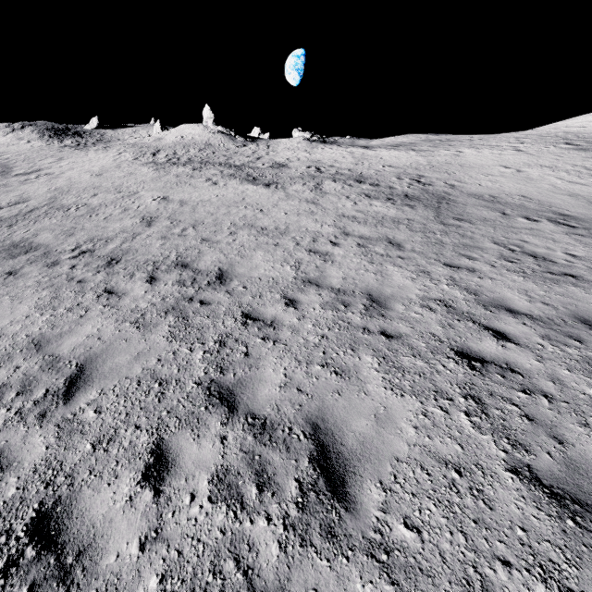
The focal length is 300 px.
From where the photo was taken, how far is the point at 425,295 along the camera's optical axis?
6.88 meters

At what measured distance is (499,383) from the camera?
4.35 metres

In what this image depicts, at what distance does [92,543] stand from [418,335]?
5.22 meters

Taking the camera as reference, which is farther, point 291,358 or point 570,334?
point 570,334

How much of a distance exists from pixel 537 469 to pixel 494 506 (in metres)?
0.77

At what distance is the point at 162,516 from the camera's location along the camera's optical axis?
293 centimetres

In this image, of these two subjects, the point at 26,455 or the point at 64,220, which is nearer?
the point at 26,455

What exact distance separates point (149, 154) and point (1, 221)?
75.7 feet

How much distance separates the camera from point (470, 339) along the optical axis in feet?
17.4

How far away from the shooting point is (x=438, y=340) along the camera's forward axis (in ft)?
17.4

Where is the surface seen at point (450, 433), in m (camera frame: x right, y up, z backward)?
(1.89, -1.68, -3.63)

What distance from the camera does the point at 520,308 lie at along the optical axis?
625 cm

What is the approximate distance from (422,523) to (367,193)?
15557 millimetres

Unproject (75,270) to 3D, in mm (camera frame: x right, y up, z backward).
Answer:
(-6679, 770, -8961)

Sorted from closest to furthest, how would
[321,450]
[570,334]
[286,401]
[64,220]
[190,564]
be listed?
[190,564], [321,450], [286,401], [570,334], [64,220]

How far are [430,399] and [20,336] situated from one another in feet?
25.0

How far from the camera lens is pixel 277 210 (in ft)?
45.9

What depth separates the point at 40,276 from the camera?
341 inches

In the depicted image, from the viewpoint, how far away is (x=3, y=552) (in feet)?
8.89

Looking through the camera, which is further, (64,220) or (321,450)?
(64,220)

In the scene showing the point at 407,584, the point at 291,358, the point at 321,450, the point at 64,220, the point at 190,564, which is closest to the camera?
the point at 407,584

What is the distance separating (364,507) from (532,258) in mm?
9022

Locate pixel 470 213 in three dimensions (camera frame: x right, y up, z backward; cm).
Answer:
(753, 358, -1279)
